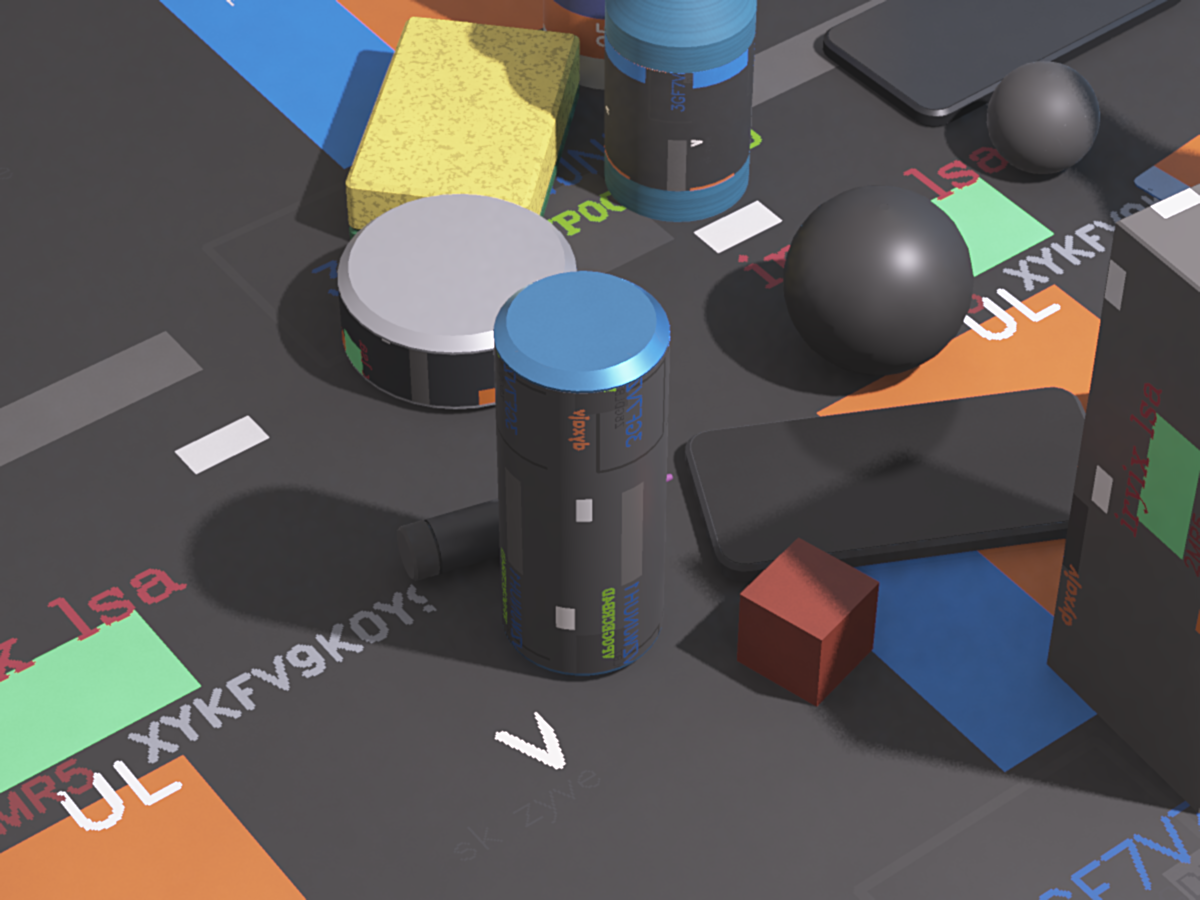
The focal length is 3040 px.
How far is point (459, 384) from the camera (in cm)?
106.0
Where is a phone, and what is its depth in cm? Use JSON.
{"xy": [890, 480], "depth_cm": 103.7}
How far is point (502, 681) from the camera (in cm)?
98.3
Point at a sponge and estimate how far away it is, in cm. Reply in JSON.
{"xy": [466, 117], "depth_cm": 114.6}
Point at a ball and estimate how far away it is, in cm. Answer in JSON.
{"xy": [878, 280], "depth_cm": 104.0}
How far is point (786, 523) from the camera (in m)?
1.023
